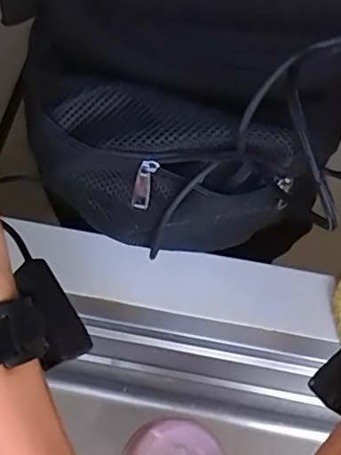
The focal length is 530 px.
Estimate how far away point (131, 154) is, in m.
0.354
